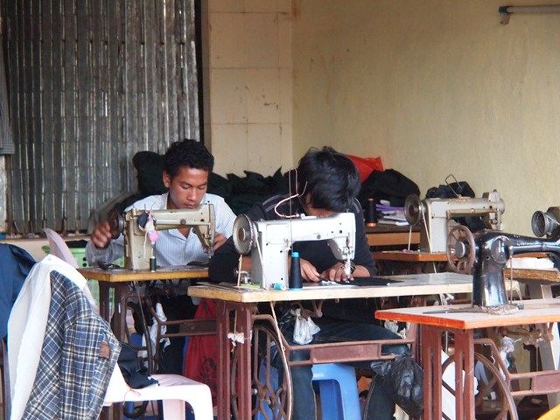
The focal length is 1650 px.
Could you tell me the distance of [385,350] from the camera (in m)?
6.23

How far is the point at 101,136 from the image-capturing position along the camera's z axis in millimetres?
11658

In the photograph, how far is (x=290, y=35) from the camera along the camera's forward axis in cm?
1213

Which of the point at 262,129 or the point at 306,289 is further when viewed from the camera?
the point at 262,129

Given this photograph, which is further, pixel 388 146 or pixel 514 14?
pixel 388 146

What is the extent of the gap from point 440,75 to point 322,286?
389 cm

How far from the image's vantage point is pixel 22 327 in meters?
4.84

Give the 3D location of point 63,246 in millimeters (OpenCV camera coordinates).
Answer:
(-838, 140, 6365)

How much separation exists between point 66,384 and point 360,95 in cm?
653

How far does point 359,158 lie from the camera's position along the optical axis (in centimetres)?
1045

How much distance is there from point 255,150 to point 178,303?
4.62 metres

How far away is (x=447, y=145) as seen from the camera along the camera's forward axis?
9453mm

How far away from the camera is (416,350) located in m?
6.17

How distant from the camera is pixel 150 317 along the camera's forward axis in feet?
24.2

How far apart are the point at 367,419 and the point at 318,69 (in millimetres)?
5902

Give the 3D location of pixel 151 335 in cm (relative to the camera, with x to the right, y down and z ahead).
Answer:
(-57, 56, 736)

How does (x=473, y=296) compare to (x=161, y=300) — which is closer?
(x=473, y=296)

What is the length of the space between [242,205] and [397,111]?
1.25 m

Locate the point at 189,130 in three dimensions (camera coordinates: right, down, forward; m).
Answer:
(-0.66, -0.58, 12.01)

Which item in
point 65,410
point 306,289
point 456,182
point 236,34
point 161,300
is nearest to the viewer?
point 65,410

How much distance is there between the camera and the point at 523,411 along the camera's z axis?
289 inches

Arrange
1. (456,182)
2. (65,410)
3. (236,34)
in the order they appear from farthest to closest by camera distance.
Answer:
(236,34)
(456,182)
(65,410)

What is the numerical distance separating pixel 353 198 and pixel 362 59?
455 cm
